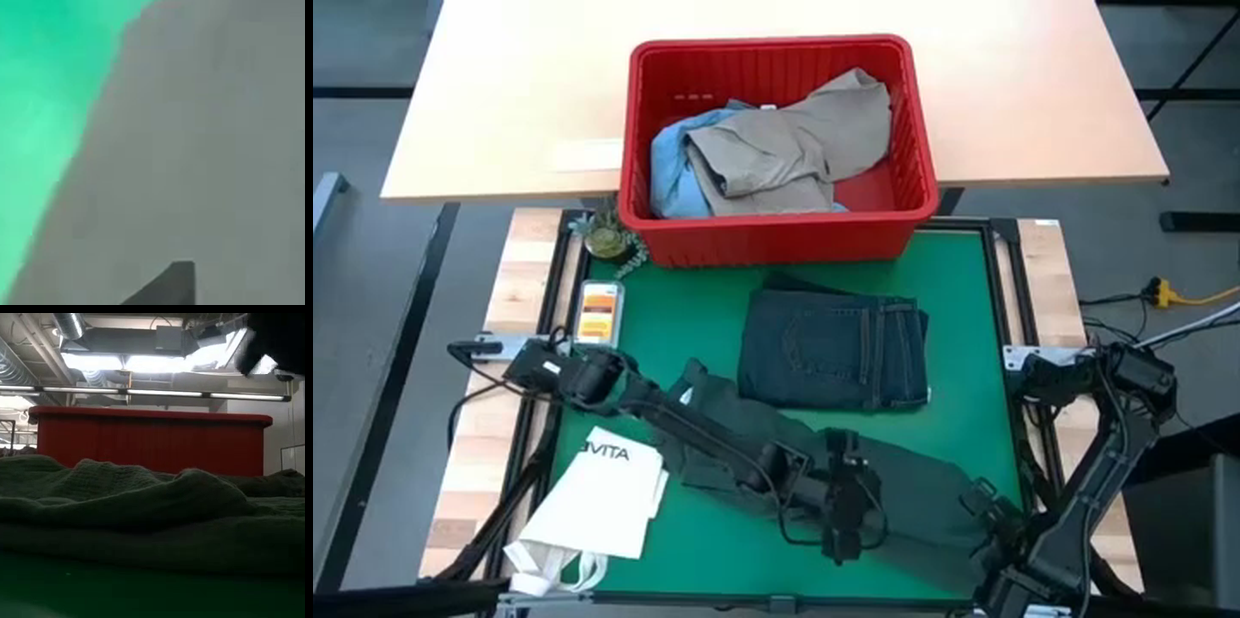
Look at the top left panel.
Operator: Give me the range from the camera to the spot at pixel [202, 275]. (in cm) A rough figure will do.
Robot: Somewhere near 20 cm.
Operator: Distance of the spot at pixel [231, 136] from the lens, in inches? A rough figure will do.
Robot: I'd estimate 9 in.
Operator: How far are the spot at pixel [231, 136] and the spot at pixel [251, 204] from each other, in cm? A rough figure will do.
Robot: approx 3 cm
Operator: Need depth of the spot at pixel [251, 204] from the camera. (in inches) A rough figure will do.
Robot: The camera is 8 in from the spot at pixel [251, 204].
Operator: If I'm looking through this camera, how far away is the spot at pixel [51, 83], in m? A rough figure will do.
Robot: 0.29 m.
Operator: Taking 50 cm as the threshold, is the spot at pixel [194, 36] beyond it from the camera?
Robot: Nope
